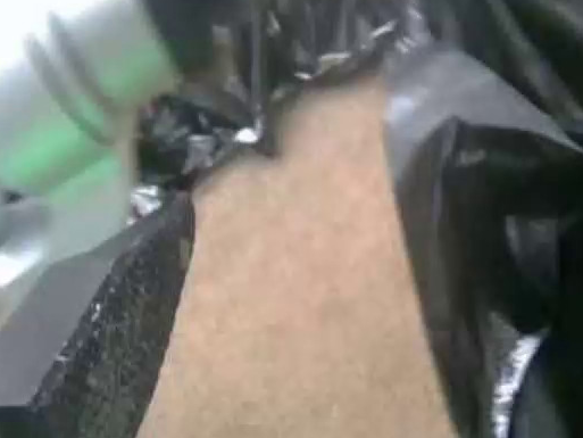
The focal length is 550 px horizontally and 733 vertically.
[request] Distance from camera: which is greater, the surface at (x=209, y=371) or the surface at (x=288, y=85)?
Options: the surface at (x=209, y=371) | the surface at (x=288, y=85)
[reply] the surface at (x=288, y=85)
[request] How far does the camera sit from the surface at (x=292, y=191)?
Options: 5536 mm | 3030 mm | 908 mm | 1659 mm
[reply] 908 mm
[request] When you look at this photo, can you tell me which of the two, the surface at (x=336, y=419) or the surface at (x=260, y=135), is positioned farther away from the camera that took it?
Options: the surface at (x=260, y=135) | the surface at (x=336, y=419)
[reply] the surface at (x=260, y=135)
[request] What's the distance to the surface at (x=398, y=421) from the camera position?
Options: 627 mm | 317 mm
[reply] 627 mm
